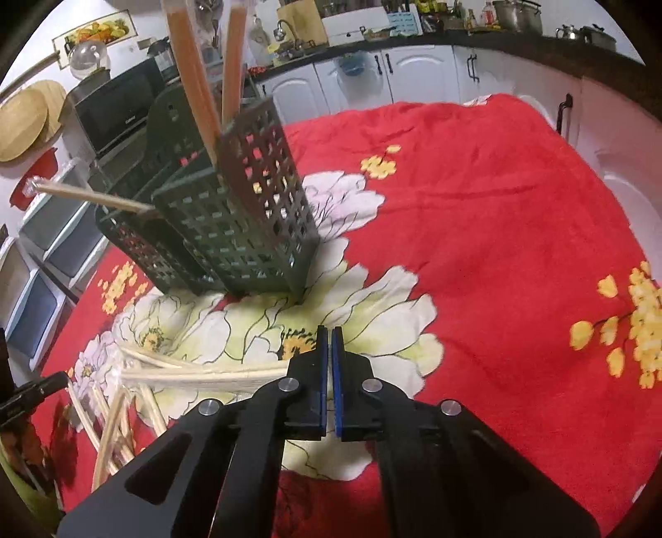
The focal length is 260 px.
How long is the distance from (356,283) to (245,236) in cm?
7.4

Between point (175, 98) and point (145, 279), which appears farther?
point (145, 279)

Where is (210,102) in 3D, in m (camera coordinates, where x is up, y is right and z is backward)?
(0.068, -0.047, -0.077)

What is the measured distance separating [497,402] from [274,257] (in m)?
0.14

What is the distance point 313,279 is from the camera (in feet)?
0.58

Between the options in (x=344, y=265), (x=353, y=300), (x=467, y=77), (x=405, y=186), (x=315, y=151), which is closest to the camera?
(x=353, y=300)

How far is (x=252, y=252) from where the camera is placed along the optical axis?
0.15 m

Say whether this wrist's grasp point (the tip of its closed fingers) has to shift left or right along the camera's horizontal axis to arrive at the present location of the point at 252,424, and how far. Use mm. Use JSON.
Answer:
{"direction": "left", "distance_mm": 23}

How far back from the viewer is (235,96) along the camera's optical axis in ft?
0.32

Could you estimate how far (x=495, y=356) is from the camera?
0.10 m

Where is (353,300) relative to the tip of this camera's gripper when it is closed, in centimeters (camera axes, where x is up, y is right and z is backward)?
(1.9, 1.3, -2.3)

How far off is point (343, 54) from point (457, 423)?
161.4cm

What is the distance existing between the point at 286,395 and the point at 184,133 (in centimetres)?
20.1

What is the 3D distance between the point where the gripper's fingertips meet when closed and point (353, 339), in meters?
0.02

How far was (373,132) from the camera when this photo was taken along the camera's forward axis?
0.31 m

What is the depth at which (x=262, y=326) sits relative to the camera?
163 mm

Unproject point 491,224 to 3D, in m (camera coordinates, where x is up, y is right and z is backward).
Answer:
(0.033, 0.116, -0.153)

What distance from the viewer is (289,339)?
0.15m

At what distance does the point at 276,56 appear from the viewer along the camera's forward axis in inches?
57.55

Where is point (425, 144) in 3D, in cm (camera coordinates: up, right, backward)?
(14.3, 10.9, -24.6)

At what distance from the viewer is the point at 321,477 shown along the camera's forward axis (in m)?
0.09

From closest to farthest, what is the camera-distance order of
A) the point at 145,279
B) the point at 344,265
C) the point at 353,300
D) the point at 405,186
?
the point at 353,300 → the point at 344,265 → the point at 405,186 → the point at 145,279

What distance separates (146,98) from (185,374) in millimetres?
1104

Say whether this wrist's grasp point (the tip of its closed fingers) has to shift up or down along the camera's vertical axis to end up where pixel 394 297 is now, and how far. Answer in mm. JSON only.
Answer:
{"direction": "up", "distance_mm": 21}

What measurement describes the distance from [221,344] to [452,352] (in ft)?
0.48

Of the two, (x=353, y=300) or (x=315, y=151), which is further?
(x=315, y=151)

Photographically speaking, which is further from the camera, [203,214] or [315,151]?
[315,151]
